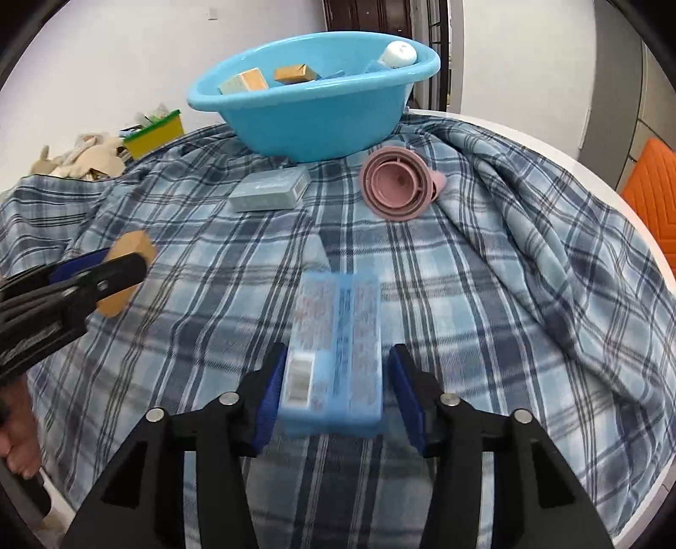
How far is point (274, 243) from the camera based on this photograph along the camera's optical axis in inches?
7.54

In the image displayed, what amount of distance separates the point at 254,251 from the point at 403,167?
12.6cm

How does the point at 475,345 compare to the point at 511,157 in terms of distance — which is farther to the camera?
the point at 511,157

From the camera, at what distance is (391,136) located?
0.942 ft

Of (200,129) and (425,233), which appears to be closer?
(425,233)

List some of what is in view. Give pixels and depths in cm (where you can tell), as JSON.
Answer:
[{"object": "round white table", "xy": [612, 198]}, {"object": "tray", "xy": [313, 123], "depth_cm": 20.9}, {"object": "pale blue printed box", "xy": [333, 350], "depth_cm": 10.7}]

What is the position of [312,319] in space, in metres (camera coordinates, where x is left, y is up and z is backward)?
(0.011, -0.017, -0.118)

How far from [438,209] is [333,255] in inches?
3.94

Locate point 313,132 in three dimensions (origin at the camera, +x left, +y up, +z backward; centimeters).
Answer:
(2.2, 14.7, -22.2)

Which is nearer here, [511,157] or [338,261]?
[338,261]

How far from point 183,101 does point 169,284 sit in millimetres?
1097

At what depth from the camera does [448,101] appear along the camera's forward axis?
1.852 meters

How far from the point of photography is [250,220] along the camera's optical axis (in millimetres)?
216

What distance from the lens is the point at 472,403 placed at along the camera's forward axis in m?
0.105

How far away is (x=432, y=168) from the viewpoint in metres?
0.224

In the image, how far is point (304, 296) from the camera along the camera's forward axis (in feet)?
0.417

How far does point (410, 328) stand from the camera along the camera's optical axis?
137 mm

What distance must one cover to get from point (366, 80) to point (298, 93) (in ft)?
0.176
